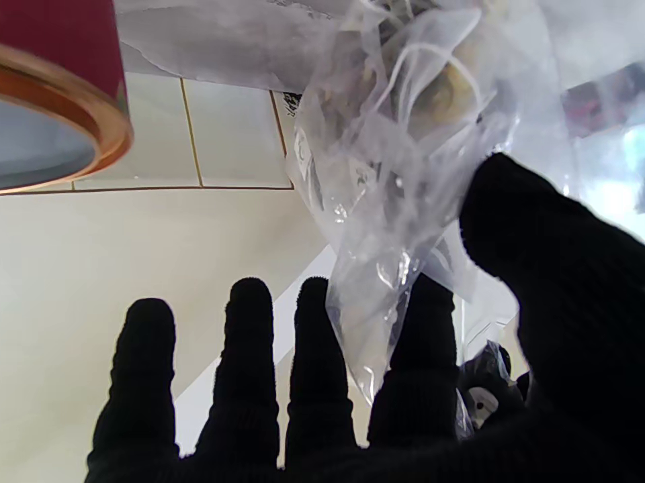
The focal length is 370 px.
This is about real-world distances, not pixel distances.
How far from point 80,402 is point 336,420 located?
0.292m

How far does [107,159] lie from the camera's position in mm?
122

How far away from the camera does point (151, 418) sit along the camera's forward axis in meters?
0.111

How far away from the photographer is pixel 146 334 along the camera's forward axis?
0.123 meters

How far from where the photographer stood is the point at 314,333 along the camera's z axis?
0.441 feet

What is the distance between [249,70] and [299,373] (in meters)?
0.365

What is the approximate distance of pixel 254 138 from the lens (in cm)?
43.5

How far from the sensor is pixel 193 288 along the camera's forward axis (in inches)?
14.71

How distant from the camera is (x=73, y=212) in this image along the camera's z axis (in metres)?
0.336

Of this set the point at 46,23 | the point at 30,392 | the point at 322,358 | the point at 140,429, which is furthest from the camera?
the point at 30,392

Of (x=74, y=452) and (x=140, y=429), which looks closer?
(x=140, y=429)

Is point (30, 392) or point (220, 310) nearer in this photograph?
point (30, 392)

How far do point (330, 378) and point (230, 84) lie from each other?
38.8cm

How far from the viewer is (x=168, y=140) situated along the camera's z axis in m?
0.383

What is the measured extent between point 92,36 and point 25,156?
0.064 metres

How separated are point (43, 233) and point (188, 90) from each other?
0.658 ft

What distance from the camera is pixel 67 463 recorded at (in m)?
0.295

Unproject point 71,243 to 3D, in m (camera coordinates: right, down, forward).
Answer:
(-0.224, 0.002, 0.331)

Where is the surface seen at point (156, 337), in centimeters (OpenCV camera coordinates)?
(-5.5, 3.2, 12.4)

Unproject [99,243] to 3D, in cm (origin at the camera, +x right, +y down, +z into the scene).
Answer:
(-20.5, 0.2, 34.2)

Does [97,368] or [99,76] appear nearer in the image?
[99,76]

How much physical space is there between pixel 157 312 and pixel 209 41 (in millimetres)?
304

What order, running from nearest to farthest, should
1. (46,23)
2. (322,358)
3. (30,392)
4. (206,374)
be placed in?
(46,23)
(322,358)
(30,392)
(206,374)
